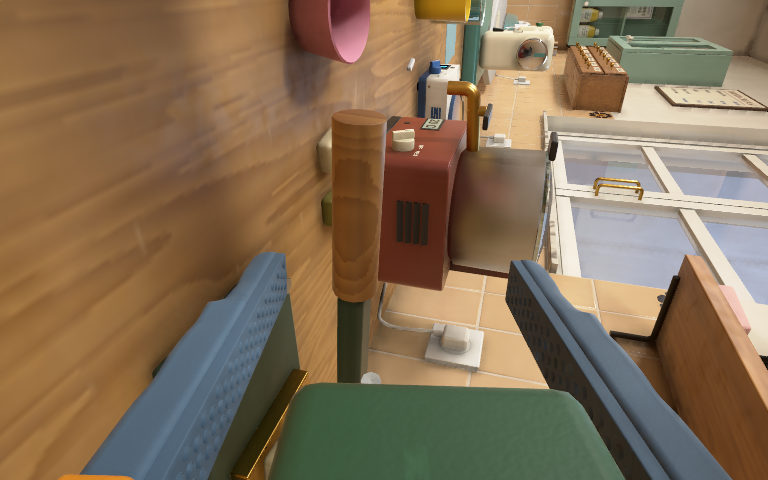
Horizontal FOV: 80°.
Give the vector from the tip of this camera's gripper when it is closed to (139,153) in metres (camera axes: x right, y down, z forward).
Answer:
(-0.125, -0.056, 0.056)

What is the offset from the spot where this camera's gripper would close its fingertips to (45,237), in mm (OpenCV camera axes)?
(-141, -15, 16)

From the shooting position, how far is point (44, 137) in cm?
17.8

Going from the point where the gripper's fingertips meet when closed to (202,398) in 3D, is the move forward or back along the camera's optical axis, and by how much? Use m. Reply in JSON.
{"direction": "back", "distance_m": 0.076}

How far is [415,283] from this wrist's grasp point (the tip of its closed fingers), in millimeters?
411

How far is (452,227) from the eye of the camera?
536 millimetres

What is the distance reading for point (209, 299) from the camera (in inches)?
11.66

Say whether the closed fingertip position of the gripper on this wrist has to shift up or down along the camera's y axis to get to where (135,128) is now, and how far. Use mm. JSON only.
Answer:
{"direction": "up", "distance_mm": 67}

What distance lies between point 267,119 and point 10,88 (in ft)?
0.60

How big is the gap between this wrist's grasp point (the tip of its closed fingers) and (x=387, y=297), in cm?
64.1

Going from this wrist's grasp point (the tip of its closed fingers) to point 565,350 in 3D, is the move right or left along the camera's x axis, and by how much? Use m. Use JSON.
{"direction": "right", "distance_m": 0.041}

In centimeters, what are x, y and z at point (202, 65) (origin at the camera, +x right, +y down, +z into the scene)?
(-10.4, -10.0, 26.0)

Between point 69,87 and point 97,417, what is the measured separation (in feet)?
0.50

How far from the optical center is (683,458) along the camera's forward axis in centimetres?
8.1

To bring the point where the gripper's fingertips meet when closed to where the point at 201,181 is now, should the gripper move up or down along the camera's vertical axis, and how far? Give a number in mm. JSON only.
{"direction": "up", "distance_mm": 49}

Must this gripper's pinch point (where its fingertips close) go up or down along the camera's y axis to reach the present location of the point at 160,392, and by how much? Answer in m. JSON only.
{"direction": "down", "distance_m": 0.017}

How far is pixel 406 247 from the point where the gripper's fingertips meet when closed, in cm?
38.4

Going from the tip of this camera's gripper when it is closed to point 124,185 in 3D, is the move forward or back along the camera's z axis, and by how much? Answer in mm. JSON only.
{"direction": "forward", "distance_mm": 50}

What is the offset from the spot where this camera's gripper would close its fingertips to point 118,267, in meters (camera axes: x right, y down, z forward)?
(-0.134, 0.000, 0.053)

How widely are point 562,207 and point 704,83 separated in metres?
1.66
